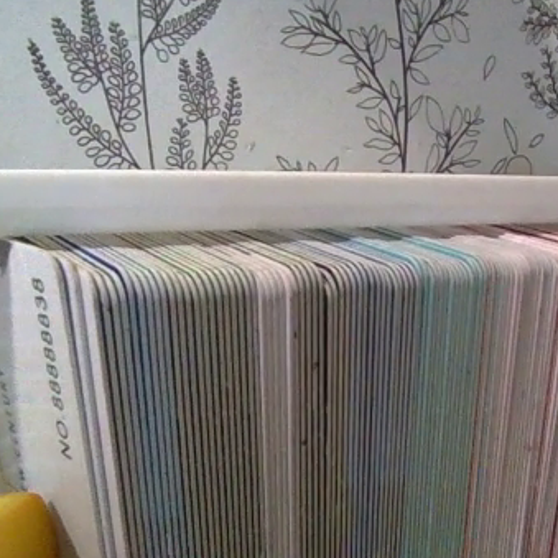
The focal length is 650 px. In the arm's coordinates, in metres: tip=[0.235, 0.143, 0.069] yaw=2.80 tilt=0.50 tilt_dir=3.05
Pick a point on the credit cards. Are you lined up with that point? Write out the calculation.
Credit cards: pixel (409, 441)
Spot straight below the gripper: (362, 508)
Offset right in the picture ≈ 0.008 m
Offset up in the picture ≈ 0.009 m
Picture right, in the arm's axes = (cos(yaw), sin(yaw)) = (cos(2.80), sin(2.80)) = (-0.942, 0.335)
Picture up, in the arm's axes = (-sin(yaw), cos(yaw)) = (-0.335, -0.942)
Move = offset right * picture right + offset up * picture up = 0.008 * (-0.942, 0.335) + 0.009 * (-0.335, -0.942) = (-0.011, -0.006) m
Goal = tip + move = (0.235, 0.143) + (-0.011, -0.006) = (0.224, 0.137) m
Length of the move = sqrt((-0.011)^2 + (-0.006)^2) = 0.013 m
Lined up (within 0.02 m)? 0.013 < 0.02, so yes
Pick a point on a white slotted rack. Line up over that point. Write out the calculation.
White slotted rack: pixel (326, 196)
Spot straight below the gripper: (362, 508)
Offset right in the picture ≈ 0.006 m, ignoring height (the point only appears left of the landing spot because of the viewpoint)
Offset up in the picture ≈ 0.043 m
Picture right, in the arm's axes = (cos(yaw), sin(yaw)) = (cos(2.80), sin(2.80)) = (-0.942, 0.335)
Picture up, in the arm's axes = (-sin(yaw), cos(yaw)) = (-0.335, -0.942)
Move = offset right * picture right + offset up * picture up = 0.006 * (-0.942, 0.335) + 0.043 * (-0.335, -0.942) = (-0.020, -0.038) m
Goal = tip + move = (0.235, 0.143) + (-0.020, -0.038) = (0.215, 0.105) m
Length of the move = sqrt((-0.020)^2 + (-0.038)^2) = 0.043 m
Already lined up (within 0.02 m)? 0.043 >= 0.02, so no
